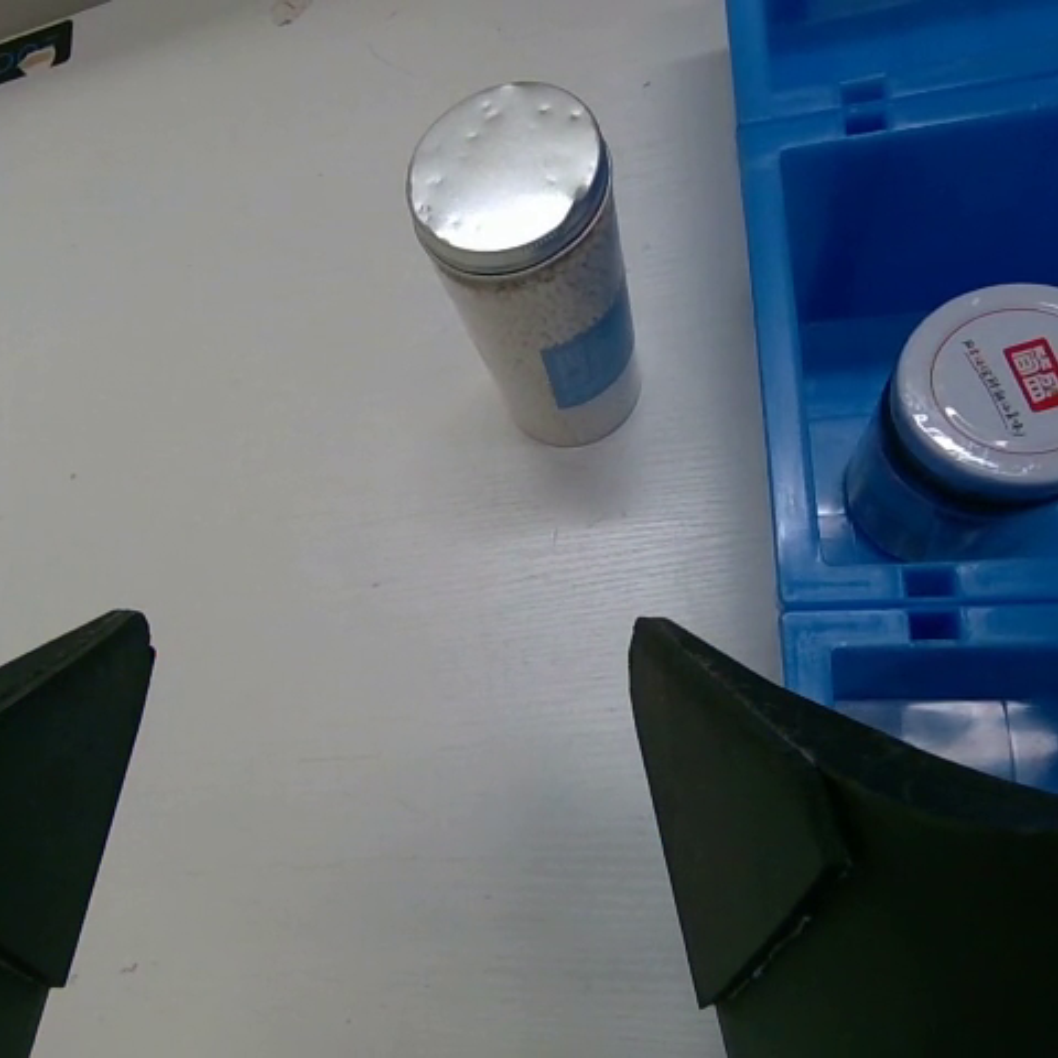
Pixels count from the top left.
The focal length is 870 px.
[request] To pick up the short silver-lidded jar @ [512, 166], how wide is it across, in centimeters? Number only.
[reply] 5.6
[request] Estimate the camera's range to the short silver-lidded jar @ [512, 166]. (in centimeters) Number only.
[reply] 24.4
